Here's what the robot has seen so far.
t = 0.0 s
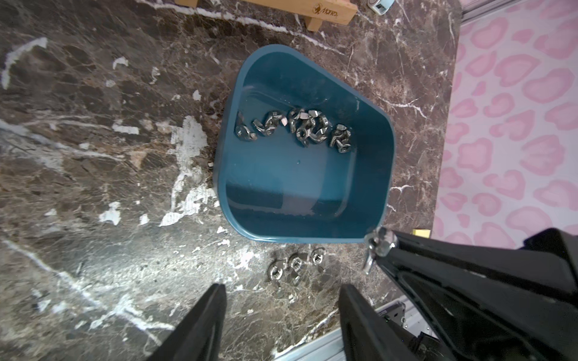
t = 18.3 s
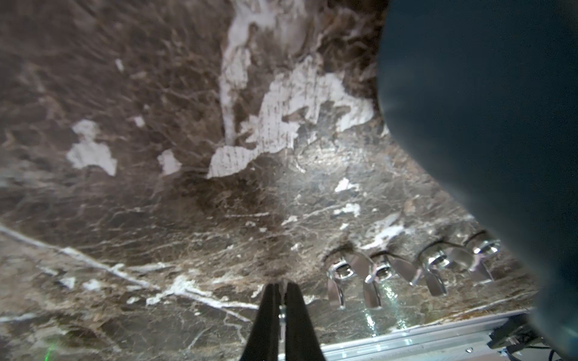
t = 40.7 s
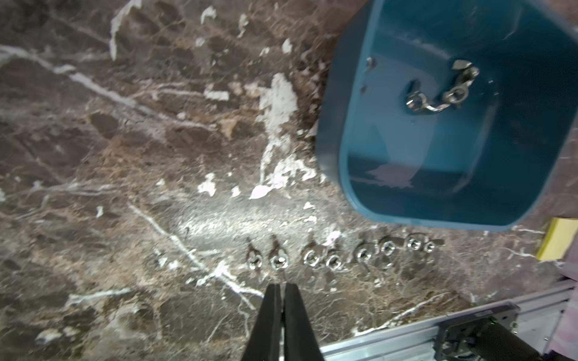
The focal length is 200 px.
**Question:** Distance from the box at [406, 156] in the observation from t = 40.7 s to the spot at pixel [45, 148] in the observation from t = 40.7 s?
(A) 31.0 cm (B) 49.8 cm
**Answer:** A

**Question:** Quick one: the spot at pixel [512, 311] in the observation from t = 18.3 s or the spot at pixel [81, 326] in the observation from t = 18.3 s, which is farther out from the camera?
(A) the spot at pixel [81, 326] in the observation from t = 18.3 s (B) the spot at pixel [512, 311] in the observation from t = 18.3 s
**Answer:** B

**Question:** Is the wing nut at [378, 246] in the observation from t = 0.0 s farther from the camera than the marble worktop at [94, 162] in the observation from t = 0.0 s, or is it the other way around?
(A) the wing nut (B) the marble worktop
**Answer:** B

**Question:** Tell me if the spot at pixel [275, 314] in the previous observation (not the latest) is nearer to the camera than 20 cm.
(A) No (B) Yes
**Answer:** B

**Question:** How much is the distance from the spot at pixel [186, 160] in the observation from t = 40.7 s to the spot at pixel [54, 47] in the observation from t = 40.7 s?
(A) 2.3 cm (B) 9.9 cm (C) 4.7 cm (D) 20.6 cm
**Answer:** B

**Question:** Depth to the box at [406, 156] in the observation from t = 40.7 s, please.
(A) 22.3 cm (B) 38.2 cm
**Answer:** A

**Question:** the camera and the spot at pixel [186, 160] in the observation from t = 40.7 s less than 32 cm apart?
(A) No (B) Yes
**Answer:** B

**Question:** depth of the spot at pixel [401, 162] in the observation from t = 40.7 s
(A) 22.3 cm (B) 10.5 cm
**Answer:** A

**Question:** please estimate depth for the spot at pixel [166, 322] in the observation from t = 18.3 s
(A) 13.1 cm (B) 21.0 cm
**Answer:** A

